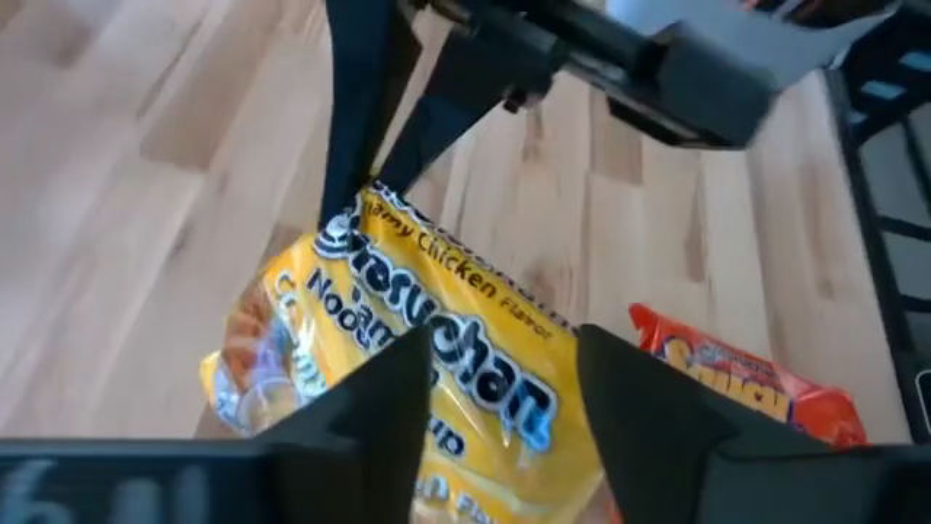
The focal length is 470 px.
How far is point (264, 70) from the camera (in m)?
0.30
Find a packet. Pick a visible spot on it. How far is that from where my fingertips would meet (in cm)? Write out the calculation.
Where the fingertips would meet: at (512, 348), depth ≈ 11.0 cm
Packet: at (812, 406), depth ≈ 24.3 cm
Forward = object depth - fingertip depth = 24.3 - 11.0 = 13.3 cm
Right of the fingertips ≈ 16.9 cm
Down from the fingertips ≈ 5.4 cm
Straight-line distance = √(forward² + right² + down²) = √(13.3² + 16.9² + 5.4²) = 22.2 cm
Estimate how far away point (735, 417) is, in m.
0.07
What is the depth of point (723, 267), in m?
0.32
